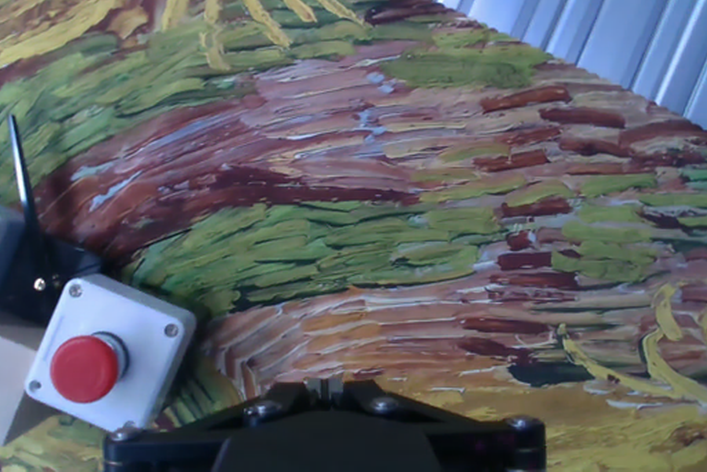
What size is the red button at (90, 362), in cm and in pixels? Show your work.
Actual span ≈ 3.4 cm
Edge pixels: (60, 393), (108, 345)
Apparent span = sqrt((108 - 60)^2 + (393 - 345)^2) = 68 px
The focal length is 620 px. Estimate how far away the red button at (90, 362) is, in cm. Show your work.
Distance = focal length * actual span / apparent span = 620 * 3.4 / 68 = 31.0 cm
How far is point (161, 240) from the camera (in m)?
0.417
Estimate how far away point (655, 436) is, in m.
0.410
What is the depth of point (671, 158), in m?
0.414
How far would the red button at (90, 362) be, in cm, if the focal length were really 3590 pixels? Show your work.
Distance = focal length * actual span / apparent span = 3590 * 3.4 / 68 = 179.5 cm
